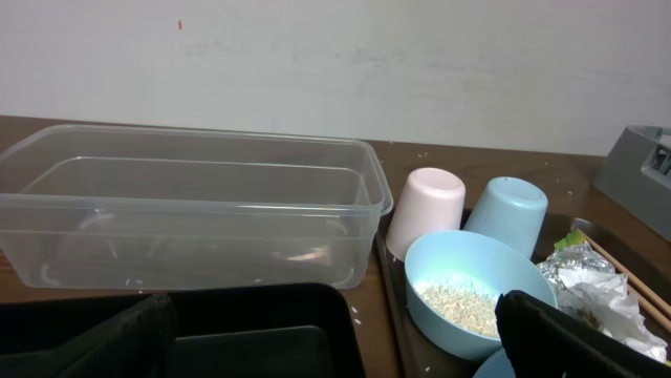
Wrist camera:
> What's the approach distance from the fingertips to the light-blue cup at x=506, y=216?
20.7 centimeters
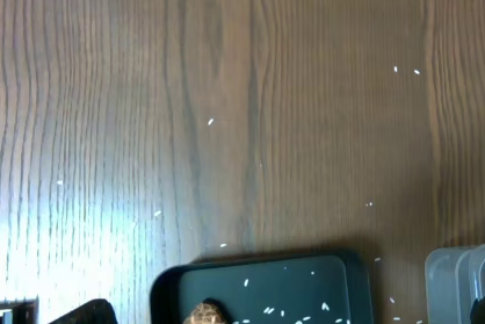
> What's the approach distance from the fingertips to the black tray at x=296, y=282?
21.4 centimeters
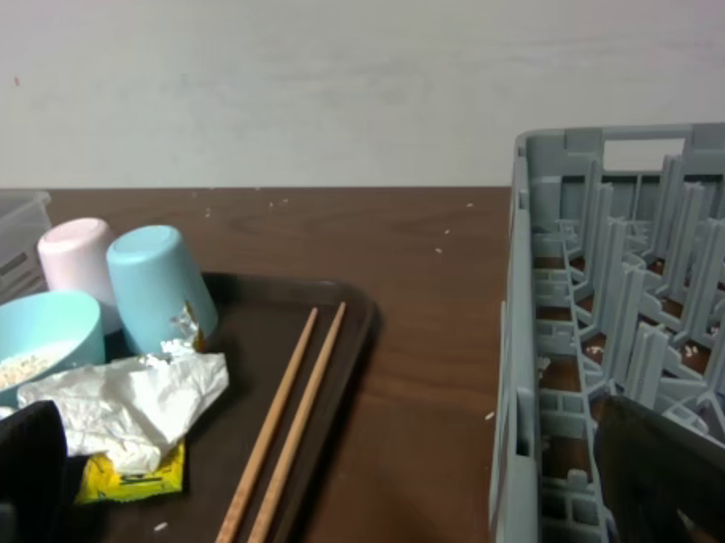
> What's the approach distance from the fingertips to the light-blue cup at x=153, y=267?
26.7 centimeters
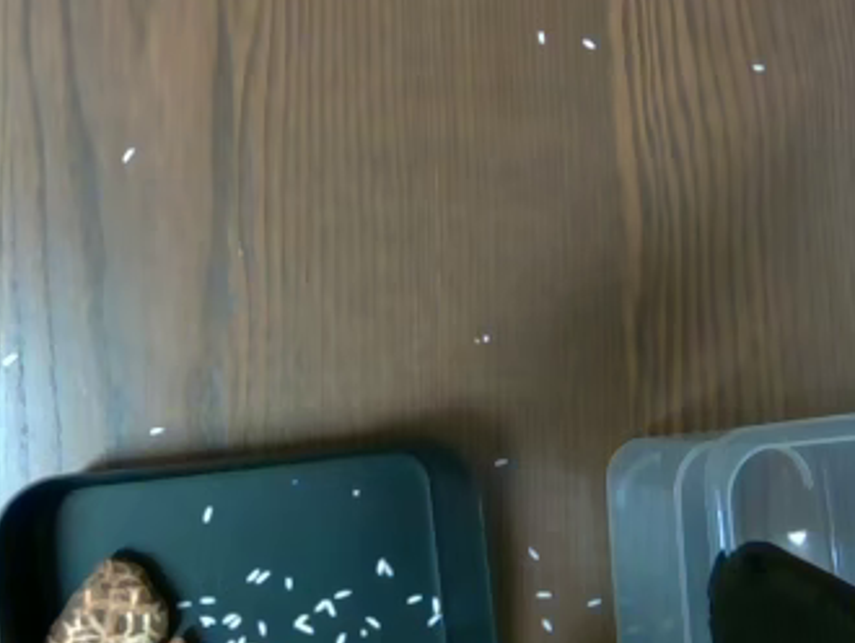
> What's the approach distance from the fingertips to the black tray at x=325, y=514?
21.4 centimeters
